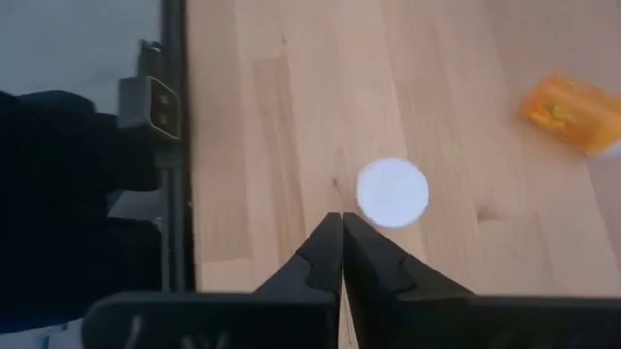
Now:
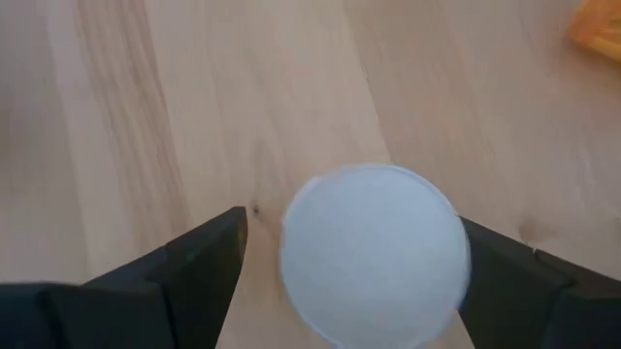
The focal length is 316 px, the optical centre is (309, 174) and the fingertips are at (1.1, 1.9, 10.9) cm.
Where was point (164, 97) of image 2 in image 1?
[293, 118]
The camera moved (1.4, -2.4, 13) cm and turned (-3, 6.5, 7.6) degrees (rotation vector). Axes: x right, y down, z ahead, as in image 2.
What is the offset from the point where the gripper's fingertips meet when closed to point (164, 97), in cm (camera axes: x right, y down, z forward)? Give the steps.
Same point in image 1: (293, 118)
Lens distortion: small
Without the rotation = (293, 118) rotated by (3, -6.5, -7.6) degrees = (248, 105)
Parallax in x = 248 - 164 = 84 px
Pixels from centre = 248 - 309 = -61 px
Depth = (focal length × move right - pixels from centre × move ahead) / parallax = (316 × 1.4 - (-61) × 13) / 84 = (442.4 - (-793)) / 84 = 1235.4 / 84 = 14.7 cm
Right of the camera = (x - centre x) × depth / focal length = (164 - 309) × 14.7 / 316 = -6.7 cm
Down from the camera = (y - centre y) × depth / focal length = (97 - 174) × 14.7 / 316 = -3.6 cm
From the fingertips = (right, down, depth) - fingertips = (-6.7, -3.6, 14.7) - (1.1, 1.9, 10.9) = (-7.8, -5.5, 3.8) cm
Between the fingers? no
